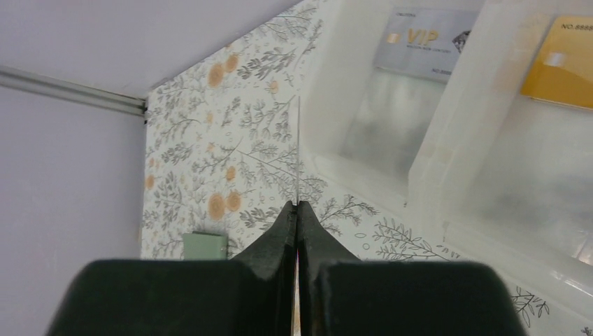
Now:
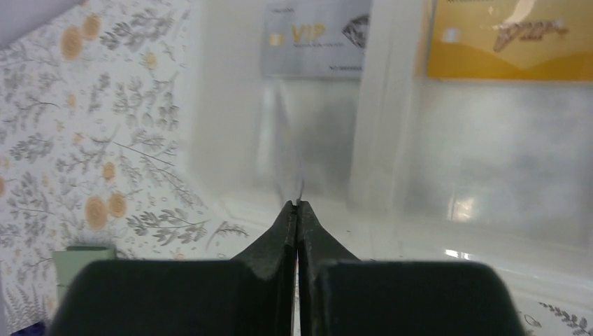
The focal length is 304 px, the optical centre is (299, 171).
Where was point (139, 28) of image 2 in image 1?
[267, 62]
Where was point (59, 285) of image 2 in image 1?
hidden
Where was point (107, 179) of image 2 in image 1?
[228, 180]
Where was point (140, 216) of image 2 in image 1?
[250, 211]
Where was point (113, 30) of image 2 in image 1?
[248, 64]
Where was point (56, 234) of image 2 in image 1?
[184, 221]
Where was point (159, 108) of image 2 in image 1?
[276, 124]
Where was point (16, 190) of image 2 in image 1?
[161, 185]
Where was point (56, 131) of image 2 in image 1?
[196, 141]
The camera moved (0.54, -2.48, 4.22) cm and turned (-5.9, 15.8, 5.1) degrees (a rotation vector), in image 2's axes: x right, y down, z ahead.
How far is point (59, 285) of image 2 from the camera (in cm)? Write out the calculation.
Same point in image 1: hidden, so can't triangulate
Estimated depth ≈ 34.2 cm
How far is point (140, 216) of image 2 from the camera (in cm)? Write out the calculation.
Same point in image 1: (250, 211)
Lens distortion: small
With the camera's turn undone = (250, 211) rotated by (5.9, -15.8, -5.1) degrees = (161, 190)
Shift in y = 190 - 216 = -26 px
Pixels from centre = 190 - 171 = 19 px
Depth = (focal length · move down - pixels from centre · move ahead) / shift = (304 · (-2.48) - 19 · 4.22) / (-26) = (-753.92 - 80.18) / (-26) = -834.1 / (-26) = 32.1 cm
